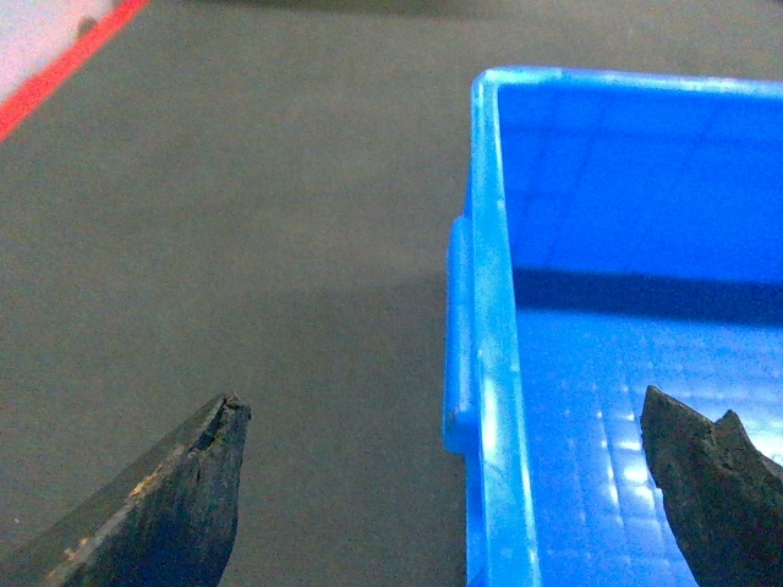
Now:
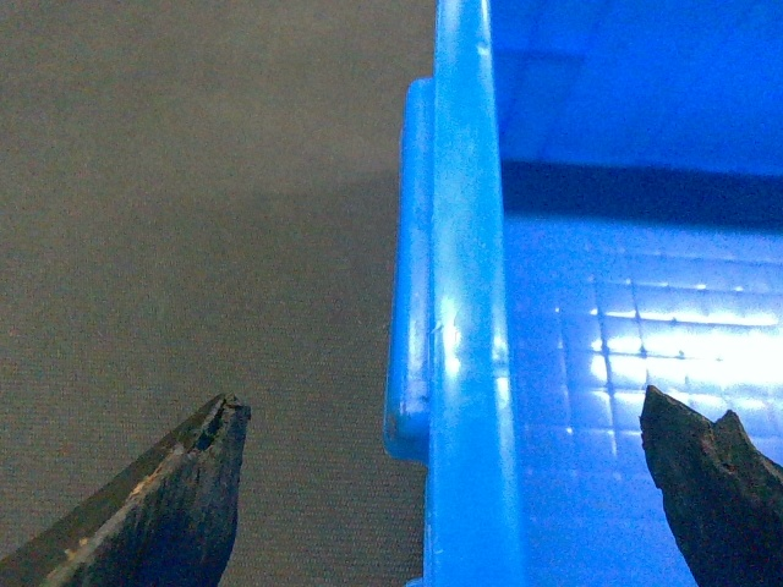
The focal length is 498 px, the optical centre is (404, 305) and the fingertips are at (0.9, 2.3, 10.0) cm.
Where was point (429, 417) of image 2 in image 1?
[475, 413]
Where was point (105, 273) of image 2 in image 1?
[206, 349]
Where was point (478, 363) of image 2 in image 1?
[504, 374]
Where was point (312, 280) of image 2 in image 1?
[367, 358]
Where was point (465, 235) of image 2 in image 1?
[497, 307]
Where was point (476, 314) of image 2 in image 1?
[504, 349]
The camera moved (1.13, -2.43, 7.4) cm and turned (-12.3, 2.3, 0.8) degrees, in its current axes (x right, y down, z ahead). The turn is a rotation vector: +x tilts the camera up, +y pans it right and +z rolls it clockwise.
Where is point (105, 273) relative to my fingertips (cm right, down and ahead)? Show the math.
Match in image 1: (206, 349)
Lens distortion: small
With the camera's turn undone = (206, 349) rotated by (12.3, -2.3, -0.8) degrees = (182, 244)
Shift in x = 182 - 105 = 77 px
Pixels from centre = 182 - 404 = -222 px
Depth = (focal length * move right - pixels from centre * move ahead) / shift = (498 * 1.13 - (-222) * 7.4) / 77 = (562.74 - (-1642.8)) / 77 = 2205.54 / 77 = 28.6 cm
Right of the camera = (x - centre x) * depth / focal length = (105 - 404) * 28.6 / 498 = -17.2 cm
Down from the camera = (y - centre y) * depth / focal length = (273 - 305) * 28.6 / 498 = -1.8 cm
Offset = (right, down, depth) - fingertips = (-17.2, -1.8, 28.6) - (0.9, 2.3, 10.0) = (-18.1, -4.1, 18.6) cm
If I closed now, would that point be between the fingertips? no
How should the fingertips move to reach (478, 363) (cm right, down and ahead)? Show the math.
Match in image 1: (504, 374)
Lens distortion: small
With the camera's turn undone = (504, 374) rotated by (12.3, -2.3, -0.8) degrees = (483, 265)
Shift in y = 265 - 363 = -98 px
Pixels from centre = 265 - 305 = -40 px
Depth = (focal length * move down - pixels from centre * move ahead) / shift = (498 * (-2.43) - (-40) * 7.4) / (-98) = (-1210.14 - (-296)) / (-98) = -914.14 / (-98) = 9.3 cm
Right of the camera = (x - centre x) * depth / focal length = (478 - 404) * 9.3 / 498 = 1.4 cm
Down from the camera = (y - centre y) * depth / focal length = (363 - 305) * 9.3 / 498 = 1.1 cm
Offset = (right, down, depth) - fingertips = (1.4, 1.1, 9.3) - (0.9, 2.3, 10.0) = (0.5, -1.2, -0.7) cm
If I closed now, would that point be between the fingertips? maybe
